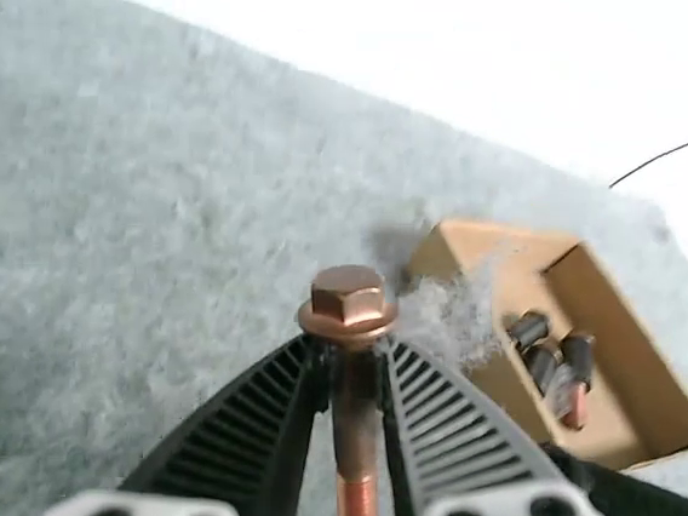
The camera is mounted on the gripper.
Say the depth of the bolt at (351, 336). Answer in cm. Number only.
11.2

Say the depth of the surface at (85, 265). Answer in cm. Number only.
22.7

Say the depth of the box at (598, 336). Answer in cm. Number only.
37.6

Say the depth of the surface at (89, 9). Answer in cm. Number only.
33.8

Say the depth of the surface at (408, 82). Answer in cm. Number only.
47.0

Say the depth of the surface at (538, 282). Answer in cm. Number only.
40.6

